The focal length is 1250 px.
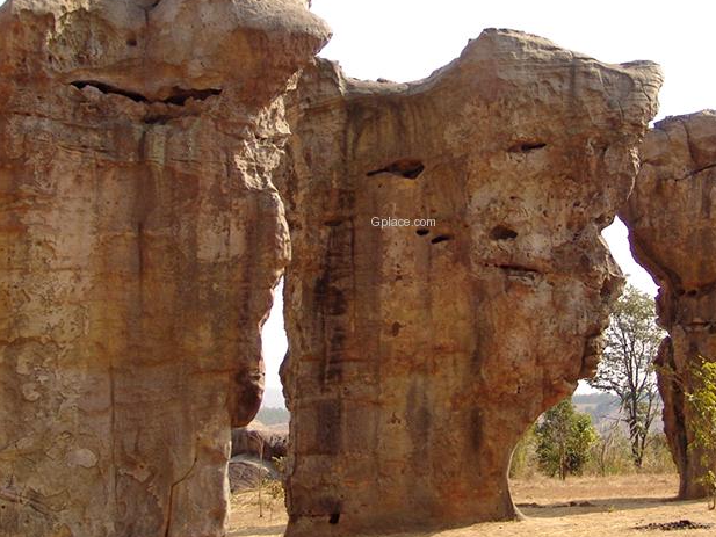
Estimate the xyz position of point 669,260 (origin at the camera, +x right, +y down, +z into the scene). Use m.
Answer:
(4.12, -0.11, 16.35)

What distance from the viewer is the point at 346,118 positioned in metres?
13.0

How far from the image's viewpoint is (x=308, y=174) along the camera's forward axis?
1292 cm

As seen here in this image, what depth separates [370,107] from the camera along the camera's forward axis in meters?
13.0

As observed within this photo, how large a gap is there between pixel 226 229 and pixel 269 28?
1.54 metres

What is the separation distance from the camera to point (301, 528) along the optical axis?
12.4 m

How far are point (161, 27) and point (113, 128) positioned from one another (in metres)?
0.87

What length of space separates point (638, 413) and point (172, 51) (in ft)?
77.7

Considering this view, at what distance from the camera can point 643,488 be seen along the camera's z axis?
60.5 ft

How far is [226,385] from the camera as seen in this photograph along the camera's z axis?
9407mm

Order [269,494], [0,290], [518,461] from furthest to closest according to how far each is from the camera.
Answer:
[518,461] > [269,494] > [0,290]

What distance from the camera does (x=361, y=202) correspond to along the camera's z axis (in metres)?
12.9

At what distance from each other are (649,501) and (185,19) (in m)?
9.54

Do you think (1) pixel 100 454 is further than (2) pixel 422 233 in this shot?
No

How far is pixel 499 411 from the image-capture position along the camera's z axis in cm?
1248

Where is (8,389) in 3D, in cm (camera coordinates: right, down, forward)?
(-243, 84, 882)

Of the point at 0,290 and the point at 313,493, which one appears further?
the point at 313,493

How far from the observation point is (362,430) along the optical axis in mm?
12593

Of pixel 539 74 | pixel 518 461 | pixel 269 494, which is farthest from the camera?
pixel 518 461

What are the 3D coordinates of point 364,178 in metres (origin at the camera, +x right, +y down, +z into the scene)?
(0.07, -0.95, 12.99)

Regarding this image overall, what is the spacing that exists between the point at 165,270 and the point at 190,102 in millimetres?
1296

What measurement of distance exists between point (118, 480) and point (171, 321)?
120cm

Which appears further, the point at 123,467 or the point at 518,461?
the point at 518,461
